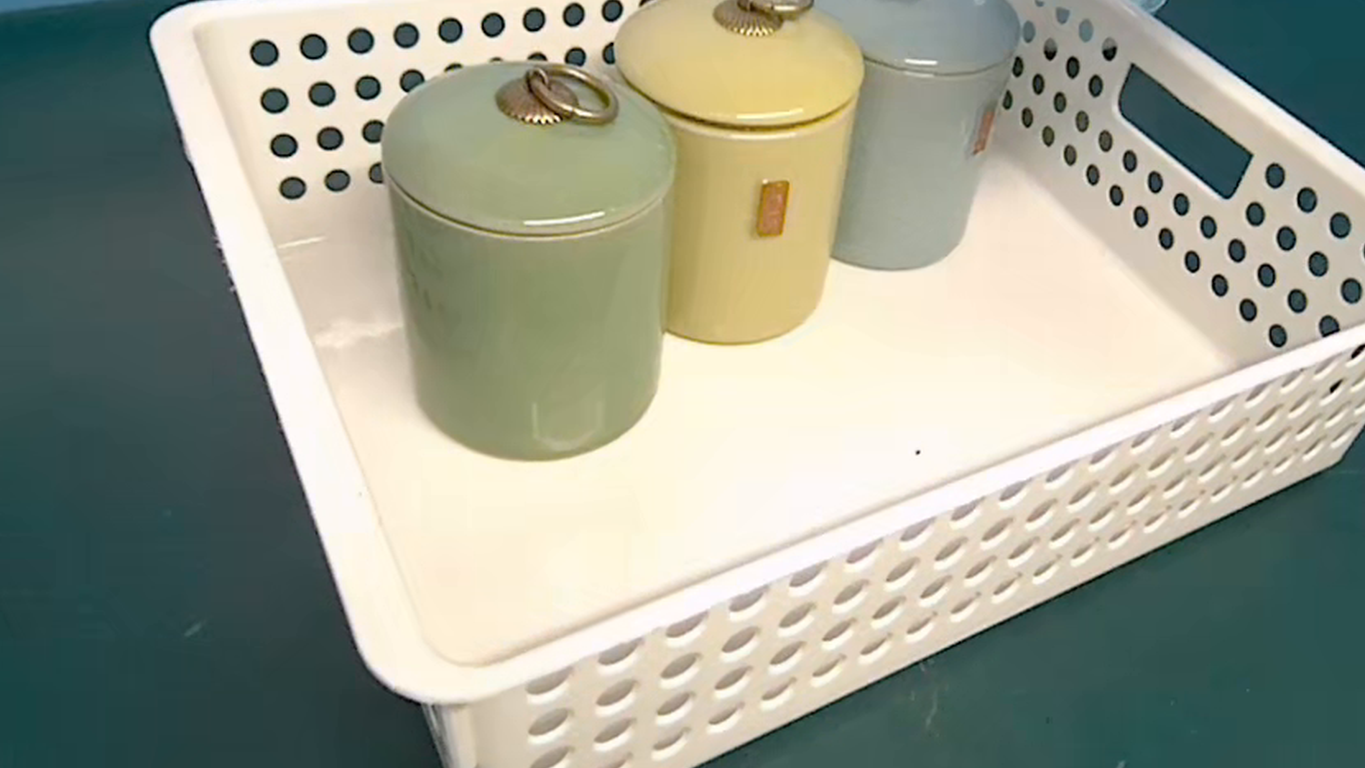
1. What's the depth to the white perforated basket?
Around 37.6 centimeters
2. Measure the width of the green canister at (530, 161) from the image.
Around 7.1 centimeters
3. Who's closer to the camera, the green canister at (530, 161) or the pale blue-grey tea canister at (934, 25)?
The green canister
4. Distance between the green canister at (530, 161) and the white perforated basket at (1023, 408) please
Around 18.1 centimeters
